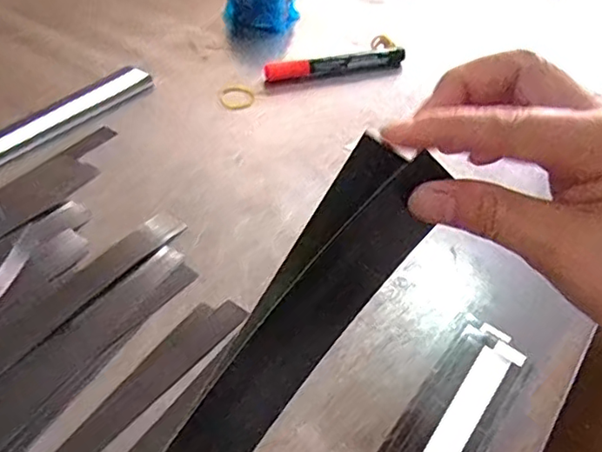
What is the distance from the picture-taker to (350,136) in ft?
1.599

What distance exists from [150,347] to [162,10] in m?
0.413

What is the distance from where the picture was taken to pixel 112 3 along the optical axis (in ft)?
2.053

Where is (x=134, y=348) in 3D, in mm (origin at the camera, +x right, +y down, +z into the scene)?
(-91, 67, 329)

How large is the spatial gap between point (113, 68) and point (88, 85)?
33mm

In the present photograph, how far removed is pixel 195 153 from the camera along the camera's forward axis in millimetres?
449

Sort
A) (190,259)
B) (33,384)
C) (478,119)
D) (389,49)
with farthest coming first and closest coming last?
(389,49) > (190,259) > (33,384) > (478,119)

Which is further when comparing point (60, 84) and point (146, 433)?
point (60, 84)

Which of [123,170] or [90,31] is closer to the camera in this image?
[123,170]

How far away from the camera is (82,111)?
0.475m

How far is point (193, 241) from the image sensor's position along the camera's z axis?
0.387 metres

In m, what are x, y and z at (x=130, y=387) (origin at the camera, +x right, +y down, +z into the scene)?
(-0.088, 0.083, 0.310)

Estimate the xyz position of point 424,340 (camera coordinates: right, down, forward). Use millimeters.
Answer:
(70, 66, 344)

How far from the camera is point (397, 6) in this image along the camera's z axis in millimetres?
724

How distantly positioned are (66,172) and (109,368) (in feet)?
0.539

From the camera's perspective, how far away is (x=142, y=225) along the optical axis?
0.393 metres

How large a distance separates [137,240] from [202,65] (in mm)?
222

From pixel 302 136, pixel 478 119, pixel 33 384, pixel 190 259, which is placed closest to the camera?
pixel 478 119

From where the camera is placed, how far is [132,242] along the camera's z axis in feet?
1.259

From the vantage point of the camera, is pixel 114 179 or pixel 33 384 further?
pixel 114 179

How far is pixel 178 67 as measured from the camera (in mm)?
539

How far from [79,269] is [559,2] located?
68.3 cm

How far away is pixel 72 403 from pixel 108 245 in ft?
0.348
